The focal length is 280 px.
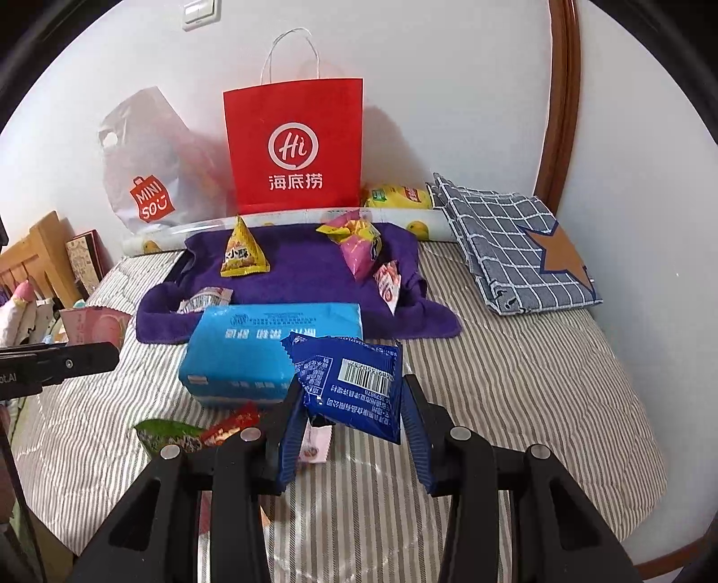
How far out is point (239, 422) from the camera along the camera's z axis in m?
0.19

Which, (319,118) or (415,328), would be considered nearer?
(415,328)

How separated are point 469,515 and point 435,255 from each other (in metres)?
0.43

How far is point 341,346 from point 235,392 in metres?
0.14

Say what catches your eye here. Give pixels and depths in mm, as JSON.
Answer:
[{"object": "folded checked cloth", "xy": [516, 251], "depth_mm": 389}, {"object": "blue snack packet", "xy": [355, 381], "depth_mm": 104}]

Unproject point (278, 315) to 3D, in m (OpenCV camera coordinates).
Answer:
(-0.067, 0.003, 0.234)

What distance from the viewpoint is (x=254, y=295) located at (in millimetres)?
340

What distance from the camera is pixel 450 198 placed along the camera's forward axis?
0.41 metres

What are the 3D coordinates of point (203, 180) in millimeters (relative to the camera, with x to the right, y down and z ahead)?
(-274, -241, 407)

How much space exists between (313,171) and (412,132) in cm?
24.2

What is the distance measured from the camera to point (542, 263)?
37.9cm

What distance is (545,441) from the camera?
20.0 centimetres

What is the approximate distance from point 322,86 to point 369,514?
51.7 cm

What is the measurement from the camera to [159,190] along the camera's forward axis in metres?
0.37

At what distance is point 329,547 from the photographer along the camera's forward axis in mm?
146

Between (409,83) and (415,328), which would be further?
(409,83)

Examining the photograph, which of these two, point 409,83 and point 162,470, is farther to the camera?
point 409,83

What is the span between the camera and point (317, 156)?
15.69 inches
